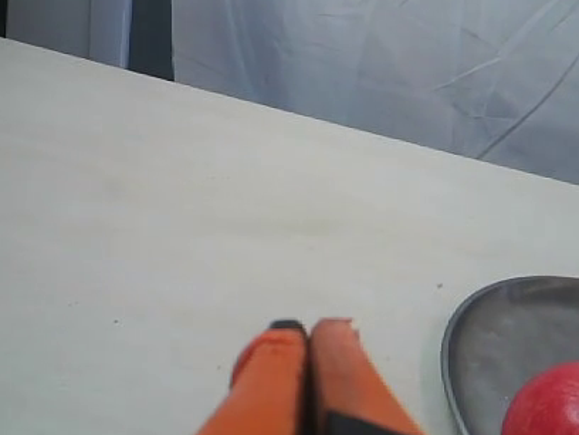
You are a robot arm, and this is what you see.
Q: is the spot at <155, 259> closer than 90 cm to the camera
Answer yes or no.
A: Yes
Q: Tell me the distance from the viewpoint to the spot at <197, 46>.
A: 95.3 cm
Q: What depth does the camera see the spot at <344, 164> at?
A: 66.4 cm
Q: Tell me: the spot at <351, 148> or the spot at <442, 420>, which is nearer the camera?
A: The spot at <442, 420>
Q: Work out how far the spot at <522, 122> is from the camera's viewpoint.
A: 90.0 cm
Q: How far does the camera sit from the spot at <524, 164>?
A: 92.8 cm
Q: So how far is the spot at <197, 46> from the spot at <344, 164>?
A: 38.6 cm
Q: Compute the norm of the vector from the spot at <155, 259> to the spot at <524, 164>.
A: 61.3 cm
